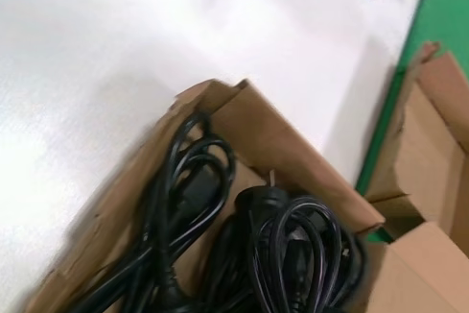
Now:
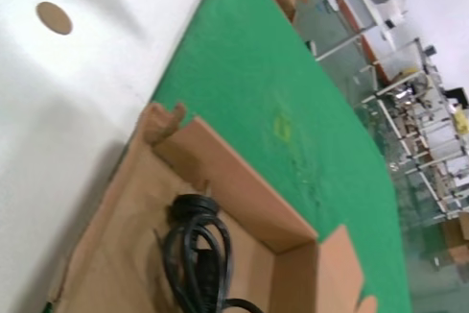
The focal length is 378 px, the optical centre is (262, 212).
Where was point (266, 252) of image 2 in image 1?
[460, 151]
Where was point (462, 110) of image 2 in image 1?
out of view
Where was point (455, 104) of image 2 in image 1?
out of view
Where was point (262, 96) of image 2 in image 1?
[464, 44]
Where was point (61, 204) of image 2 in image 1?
[375, 92]
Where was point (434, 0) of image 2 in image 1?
out of view
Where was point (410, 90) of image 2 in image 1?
out of view
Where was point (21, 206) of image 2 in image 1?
[362, 90]
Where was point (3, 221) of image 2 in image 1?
[358, 95]
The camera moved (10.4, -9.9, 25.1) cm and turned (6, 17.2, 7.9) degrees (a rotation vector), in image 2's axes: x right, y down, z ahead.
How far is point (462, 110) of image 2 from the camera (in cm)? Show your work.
In image 1: out of view, so can't triangulate
Depth ≈ 425.8 cm
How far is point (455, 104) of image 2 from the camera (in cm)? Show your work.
In image 1: out of view, so can't triangulate
Depth ≈ 421.6 cm
